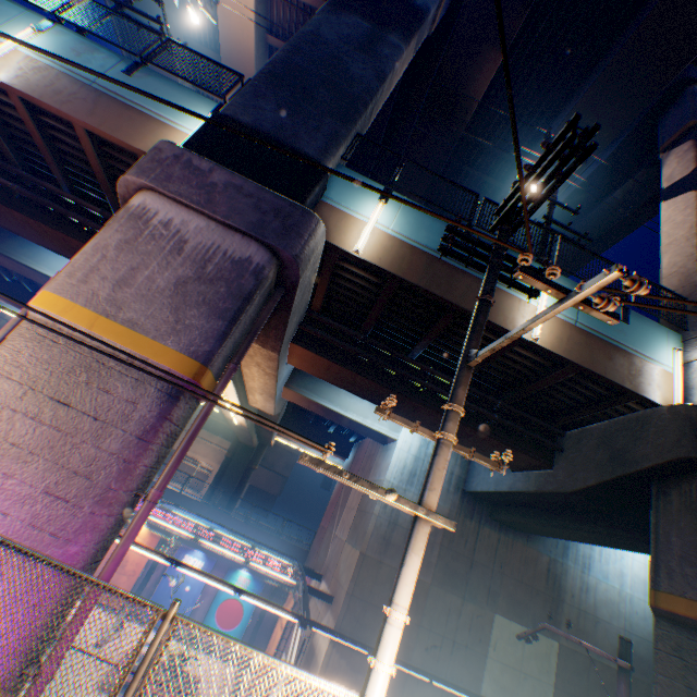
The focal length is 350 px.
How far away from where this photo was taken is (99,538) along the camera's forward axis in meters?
5.39

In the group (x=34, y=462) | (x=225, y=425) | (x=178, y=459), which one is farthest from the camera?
(x=225, y=425)

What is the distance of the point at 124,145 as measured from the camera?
8.58 meters

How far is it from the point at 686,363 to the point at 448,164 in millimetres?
18729

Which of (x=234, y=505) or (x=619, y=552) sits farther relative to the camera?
(x=234, y=505)

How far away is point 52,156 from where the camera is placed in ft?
32.9

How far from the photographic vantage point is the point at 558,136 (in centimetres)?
486

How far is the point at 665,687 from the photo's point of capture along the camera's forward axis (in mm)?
6910

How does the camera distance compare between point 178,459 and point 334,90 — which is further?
point 334,90

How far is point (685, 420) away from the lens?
8273 millimetres

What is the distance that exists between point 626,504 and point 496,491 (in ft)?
15.0

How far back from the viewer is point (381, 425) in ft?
53.8

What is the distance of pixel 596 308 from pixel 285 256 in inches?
228

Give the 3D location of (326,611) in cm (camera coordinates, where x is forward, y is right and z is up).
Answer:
(1486, -95, -1121)

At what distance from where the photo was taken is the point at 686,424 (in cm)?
823

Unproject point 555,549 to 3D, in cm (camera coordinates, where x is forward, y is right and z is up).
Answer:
(1597, 951, -921)

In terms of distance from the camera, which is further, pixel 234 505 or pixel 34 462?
pixel 234 505

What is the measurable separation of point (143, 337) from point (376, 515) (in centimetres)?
1238

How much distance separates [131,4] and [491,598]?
2500cm

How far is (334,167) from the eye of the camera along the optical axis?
9.38 meters

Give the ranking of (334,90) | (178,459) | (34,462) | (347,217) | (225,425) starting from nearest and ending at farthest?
(34,462) < (178,459) < (347,217) < (334,90) < (225,425)

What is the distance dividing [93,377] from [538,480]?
42.3 ft

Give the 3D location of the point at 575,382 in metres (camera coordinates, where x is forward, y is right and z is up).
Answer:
(10.19, 6.64, -1.00)
